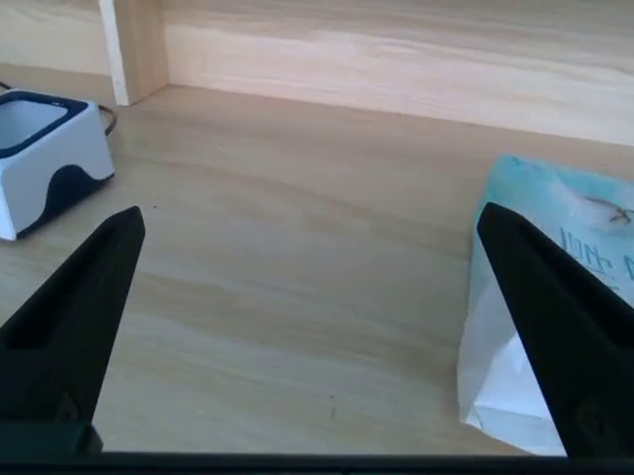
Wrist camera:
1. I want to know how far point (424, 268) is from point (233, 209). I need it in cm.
14.6 centimetres
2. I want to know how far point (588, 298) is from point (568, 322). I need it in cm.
0.7 centimetres
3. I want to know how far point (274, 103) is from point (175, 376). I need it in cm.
36.1 centimetres
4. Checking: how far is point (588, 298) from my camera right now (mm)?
93 millimetres
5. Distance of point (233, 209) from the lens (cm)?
32.8 centimetres
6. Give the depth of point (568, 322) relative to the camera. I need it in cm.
9.1 centimetres
